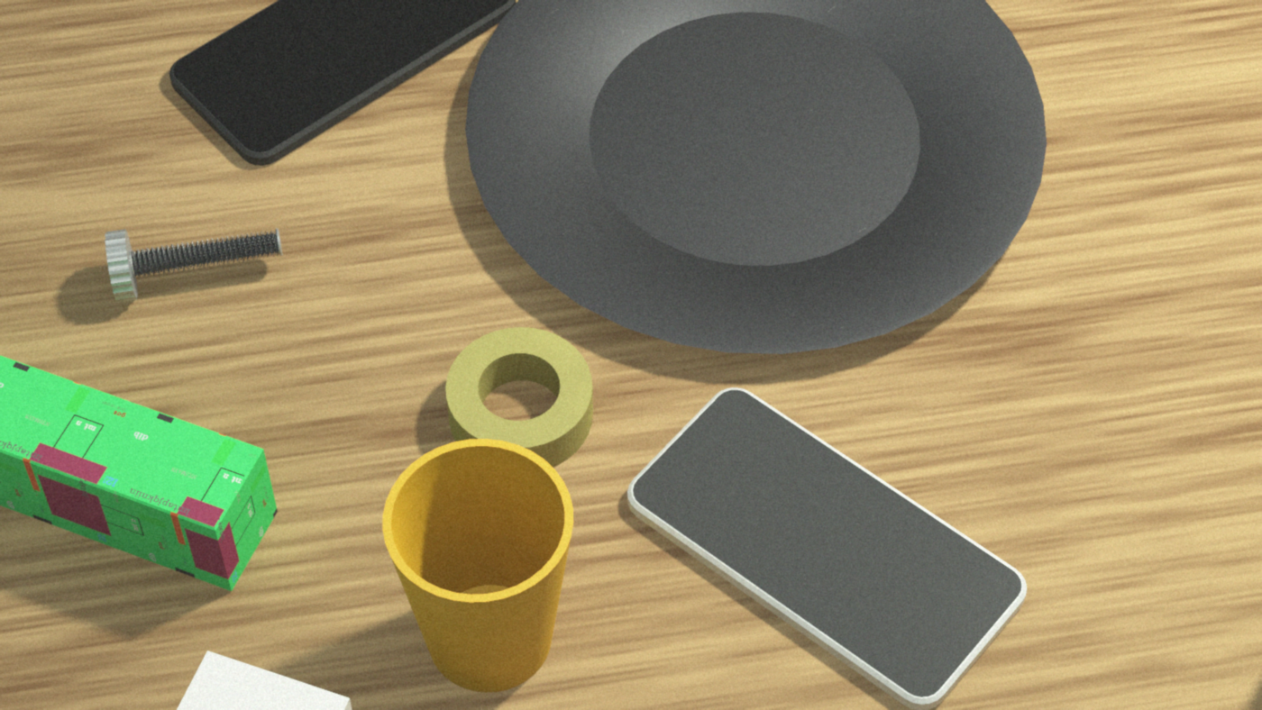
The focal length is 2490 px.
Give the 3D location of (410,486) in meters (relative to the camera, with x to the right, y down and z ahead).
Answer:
(-0.077, 0.046, 0.868)

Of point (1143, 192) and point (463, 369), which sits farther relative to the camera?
point (1143, 192)

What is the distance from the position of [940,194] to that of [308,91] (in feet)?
0.897

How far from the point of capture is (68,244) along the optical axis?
3.381 feet

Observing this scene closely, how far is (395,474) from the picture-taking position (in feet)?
3.168

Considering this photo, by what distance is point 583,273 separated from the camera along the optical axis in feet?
3.298

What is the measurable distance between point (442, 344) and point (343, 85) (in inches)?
5.50

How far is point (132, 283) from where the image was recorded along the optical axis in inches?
39.40

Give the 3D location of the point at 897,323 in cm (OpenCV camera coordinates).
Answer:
(10.6, -1.2, 98.8)

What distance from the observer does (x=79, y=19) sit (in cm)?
110.3

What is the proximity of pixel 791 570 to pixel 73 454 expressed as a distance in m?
0.270

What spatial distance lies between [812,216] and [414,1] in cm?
20.8

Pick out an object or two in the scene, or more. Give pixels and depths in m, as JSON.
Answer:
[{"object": "bolt", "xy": [178, 258], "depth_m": 1.006}]

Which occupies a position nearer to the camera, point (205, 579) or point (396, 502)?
point (396, 502)

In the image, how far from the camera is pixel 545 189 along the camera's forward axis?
1033 millimetres

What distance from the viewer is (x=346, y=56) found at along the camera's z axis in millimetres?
1079

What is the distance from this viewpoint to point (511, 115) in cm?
105.4

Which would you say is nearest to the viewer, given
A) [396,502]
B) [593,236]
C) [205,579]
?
[396,502]
